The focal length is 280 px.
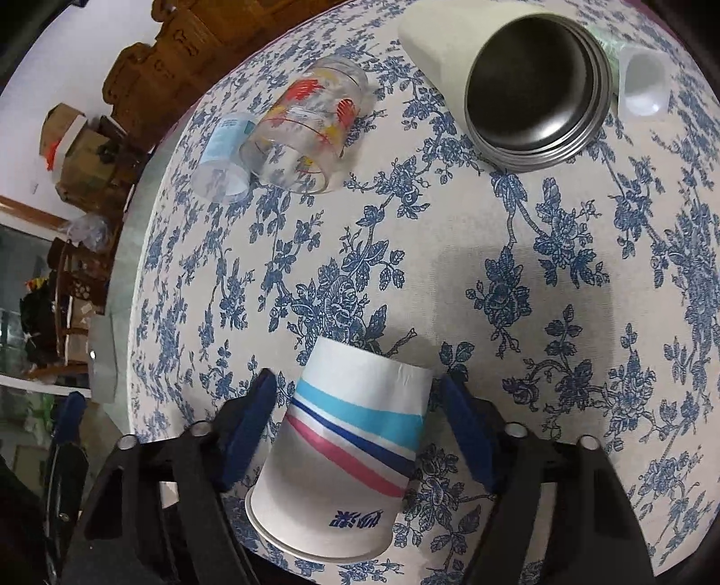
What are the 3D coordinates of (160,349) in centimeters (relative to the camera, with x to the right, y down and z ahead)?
(-23.9, 5.6, 27.1)

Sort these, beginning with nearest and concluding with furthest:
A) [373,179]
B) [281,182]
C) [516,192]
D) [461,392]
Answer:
1. [461,392]
2. [516,192]
3. [373,179]
4. [281,182]

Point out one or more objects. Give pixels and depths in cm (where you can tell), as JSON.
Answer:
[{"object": "white paper cup", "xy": [346, 445], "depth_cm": 8.5}, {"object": "small white cap", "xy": [641, 85]}, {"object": "floral tablecloth", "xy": [517, 269], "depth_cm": 11.6}]

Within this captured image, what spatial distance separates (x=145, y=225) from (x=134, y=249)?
0.064 metres

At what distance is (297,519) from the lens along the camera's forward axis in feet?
0.253

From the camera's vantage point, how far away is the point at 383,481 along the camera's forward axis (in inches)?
3.37

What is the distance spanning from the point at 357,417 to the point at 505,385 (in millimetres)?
71

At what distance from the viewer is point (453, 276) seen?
0.132m

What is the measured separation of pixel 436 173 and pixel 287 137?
9.0 cm

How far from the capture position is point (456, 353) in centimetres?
12.4

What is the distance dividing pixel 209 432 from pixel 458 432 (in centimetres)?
8.7

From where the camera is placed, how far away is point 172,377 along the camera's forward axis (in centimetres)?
24.6

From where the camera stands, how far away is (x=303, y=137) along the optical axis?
0.139m

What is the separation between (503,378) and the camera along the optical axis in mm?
111

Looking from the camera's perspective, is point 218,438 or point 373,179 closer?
point 218,438

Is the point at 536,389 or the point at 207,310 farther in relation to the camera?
the point at 207,310

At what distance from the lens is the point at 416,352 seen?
134 mm

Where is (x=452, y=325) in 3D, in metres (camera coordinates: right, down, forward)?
(0.045, 0.010, 0.127)
